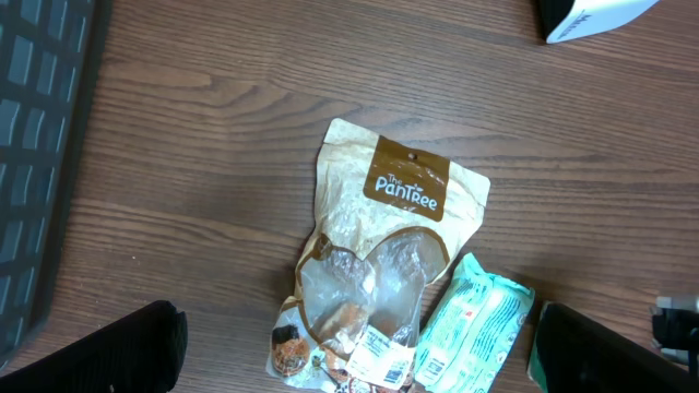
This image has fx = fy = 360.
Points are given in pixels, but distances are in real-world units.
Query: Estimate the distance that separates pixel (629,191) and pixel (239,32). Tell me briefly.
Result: They're about 39.3 centimeters apart.
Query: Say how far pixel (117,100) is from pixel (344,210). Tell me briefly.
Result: About 21.4 centimeters.
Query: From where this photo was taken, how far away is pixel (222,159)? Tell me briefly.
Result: 30.6 centimeters or so.
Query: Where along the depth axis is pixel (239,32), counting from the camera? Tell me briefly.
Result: The depth is 30.6 centimeters.
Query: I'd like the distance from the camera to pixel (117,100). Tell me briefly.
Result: Roughly 29.8 centimeters from the viewpoint.
